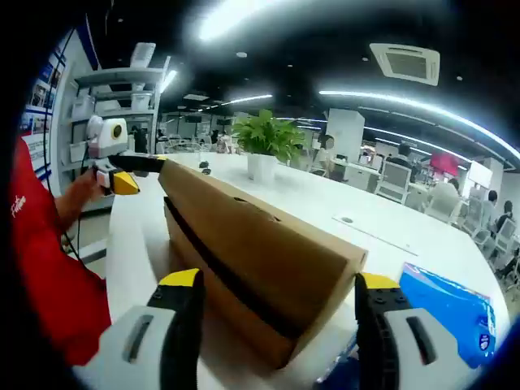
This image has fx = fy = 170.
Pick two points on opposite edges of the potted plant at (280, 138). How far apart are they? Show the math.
Actual span ≈ 25.2 cm
Edges: (249, 152), (300, 131)
Span in pixels = √((300 − 249)² + (152 − 131)²) = 55 px
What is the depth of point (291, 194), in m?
0.69
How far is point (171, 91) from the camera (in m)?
3.50
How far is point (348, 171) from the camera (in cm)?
311.5
